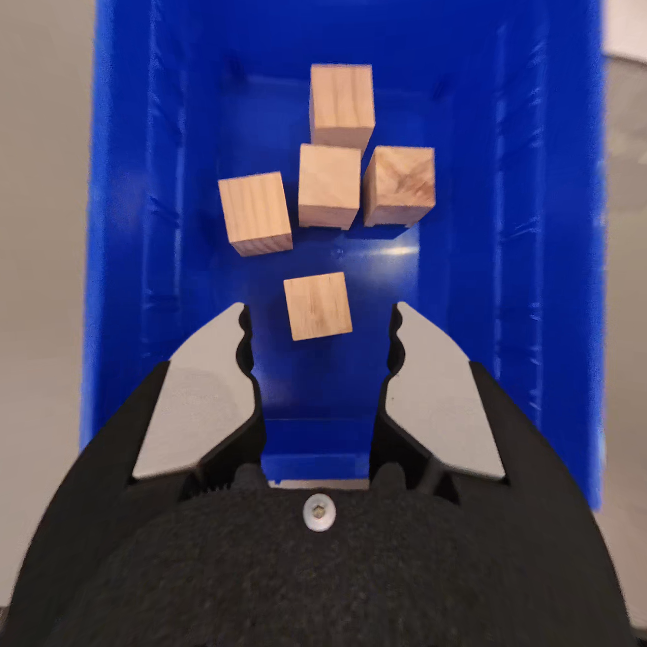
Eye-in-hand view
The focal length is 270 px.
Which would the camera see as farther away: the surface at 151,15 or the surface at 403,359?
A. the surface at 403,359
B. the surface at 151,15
B. the surface at 151,15
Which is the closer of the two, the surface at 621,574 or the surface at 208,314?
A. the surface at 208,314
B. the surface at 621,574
A. the surface at 208,314
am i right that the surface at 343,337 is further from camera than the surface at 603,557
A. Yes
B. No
A. Yes
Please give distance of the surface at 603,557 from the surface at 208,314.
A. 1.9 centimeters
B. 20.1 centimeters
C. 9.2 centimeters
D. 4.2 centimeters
B. 20.1 centimeters
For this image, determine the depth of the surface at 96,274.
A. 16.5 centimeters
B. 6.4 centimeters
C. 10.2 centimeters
C. 10.2 centimeters
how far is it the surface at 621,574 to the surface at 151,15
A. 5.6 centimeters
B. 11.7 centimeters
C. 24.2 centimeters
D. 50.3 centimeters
D. 50.3 centimeters
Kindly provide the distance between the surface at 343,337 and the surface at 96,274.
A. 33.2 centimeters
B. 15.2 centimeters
B. 15.2 centimeters
